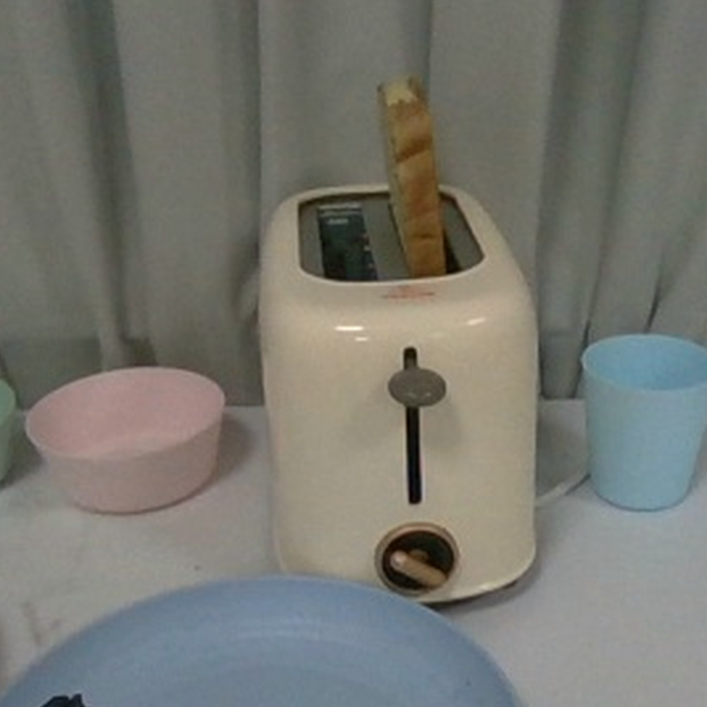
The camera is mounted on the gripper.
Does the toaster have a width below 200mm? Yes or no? yes
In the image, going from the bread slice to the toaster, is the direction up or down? down
